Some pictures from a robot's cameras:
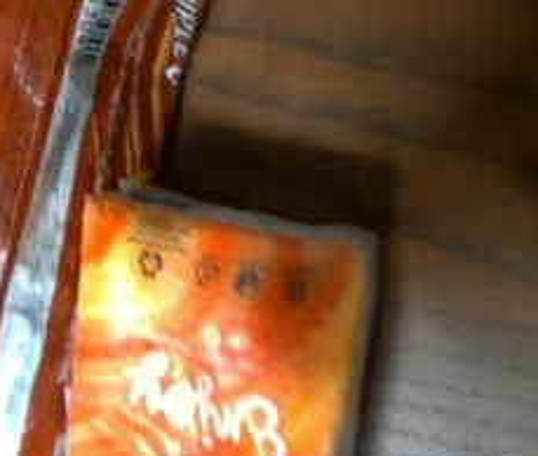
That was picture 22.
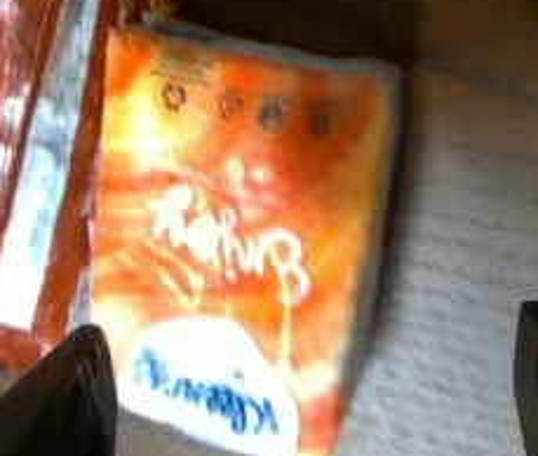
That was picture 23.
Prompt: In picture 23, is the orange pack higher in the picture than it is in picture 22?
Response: Yes.

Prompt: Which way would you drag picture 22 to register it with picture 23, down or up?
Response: Up.

